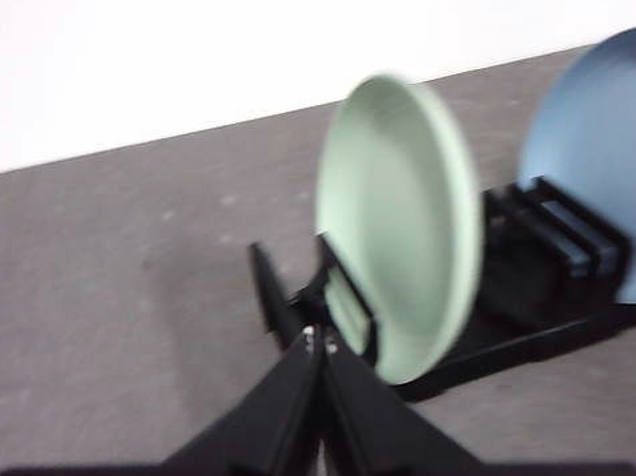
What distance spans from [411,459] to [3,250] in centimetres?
60.5

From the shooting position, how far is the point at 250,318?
483 mm

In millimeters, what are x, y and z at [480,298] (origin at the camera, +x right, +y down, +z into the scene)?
(124, 46, 460)

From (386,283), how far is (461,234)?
0.124m

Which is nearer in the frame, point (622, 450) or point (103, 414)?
point (622, 450)

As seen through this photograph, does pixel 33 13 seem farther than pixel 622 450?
Yes

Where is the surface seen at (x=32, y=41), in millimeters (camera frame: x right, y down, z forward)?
(-318, -219, 675)

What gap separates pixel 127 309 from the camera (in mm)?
505

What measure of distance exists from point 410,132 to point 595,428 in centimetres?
21.5

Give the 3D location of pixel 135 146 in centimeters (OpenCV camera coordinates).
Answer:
(-23.0, -11.5, 76.0)

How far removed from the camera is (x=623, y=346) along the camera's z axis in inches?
16.73

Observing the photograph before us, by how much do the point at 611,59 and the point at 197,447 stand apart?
1.636 ft

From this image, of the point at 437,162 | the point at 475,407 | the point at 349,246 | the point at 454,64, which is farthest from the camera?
the point at 454,64

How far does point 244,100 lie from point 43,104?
0.240 meters

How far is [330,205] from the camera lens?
0.466 metres

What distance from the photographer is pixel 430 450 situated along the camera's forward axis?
3.23 inches

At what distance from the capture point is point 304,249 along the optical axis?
21.83 inches

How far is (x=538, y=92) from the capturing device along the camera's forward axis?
78.1 cm

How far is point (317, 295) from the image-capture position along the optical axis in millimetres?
459

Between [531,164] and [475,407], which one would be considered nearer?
[475,407]

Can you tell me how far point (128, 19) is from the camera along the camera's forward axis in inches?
27.33

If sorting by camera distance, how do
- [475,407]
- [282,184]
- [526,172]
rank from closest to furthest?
[475,407], [526,172], [282,184]

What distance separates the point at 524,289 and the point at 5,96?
604 mm
